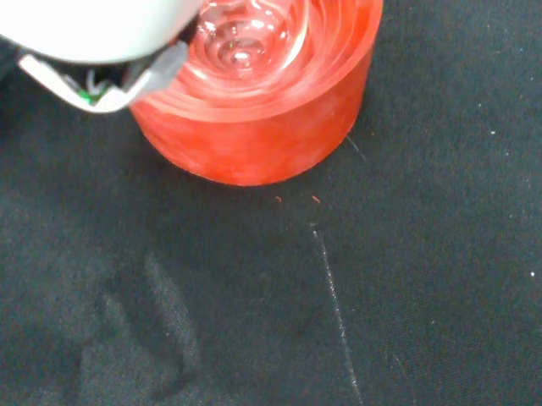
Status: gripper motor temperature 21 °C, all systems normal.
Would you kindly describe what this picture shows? A red round object with something clear and shiny inside it sits on a dark, fabric-like surface, with part of a white gripper at the upper left.
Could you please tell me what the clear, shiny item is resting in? The clear, shiny item is inside the red round object.
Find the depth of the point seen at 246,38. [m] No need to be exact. 0.17 meters
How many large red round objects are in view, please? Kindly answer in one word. One
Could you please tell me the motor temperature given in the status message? The gripper motor temperature is 21 °C.
